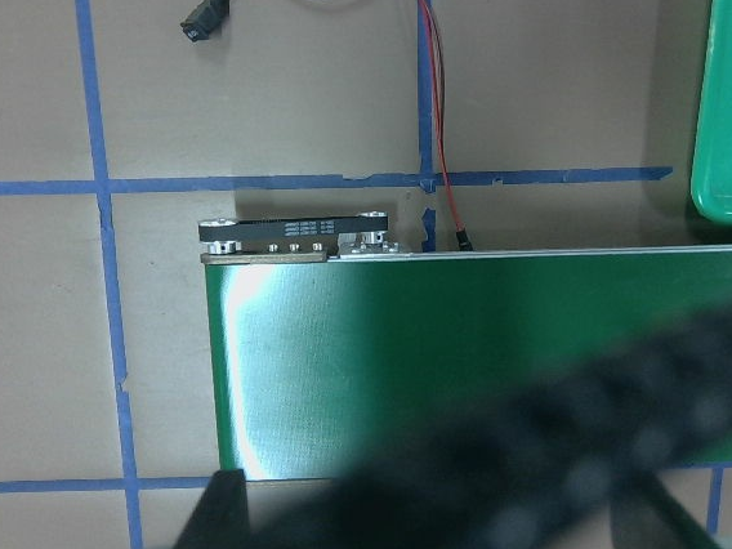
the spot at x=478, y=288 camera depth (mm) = 385
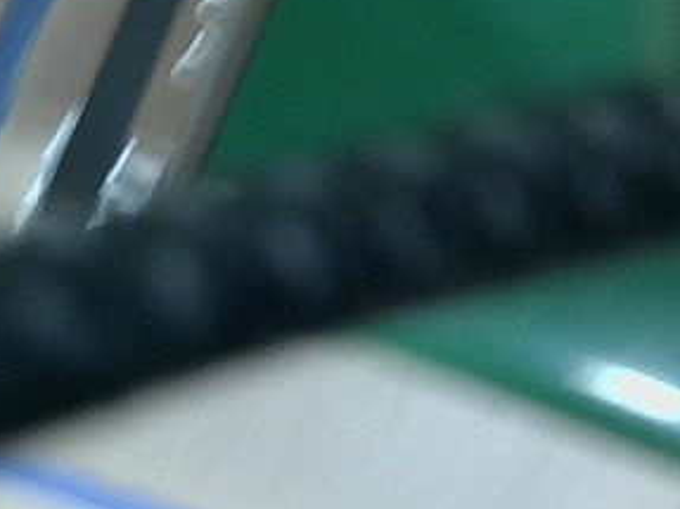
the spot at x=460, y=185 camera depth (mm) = 192
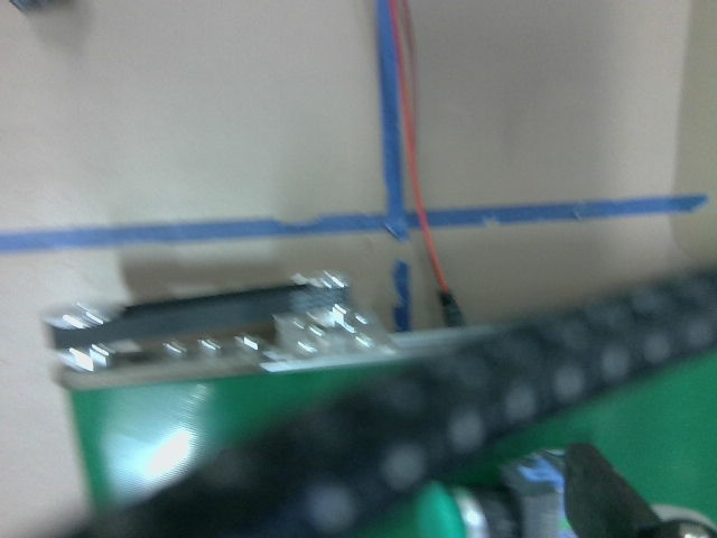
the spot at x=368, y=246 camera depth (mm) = 278
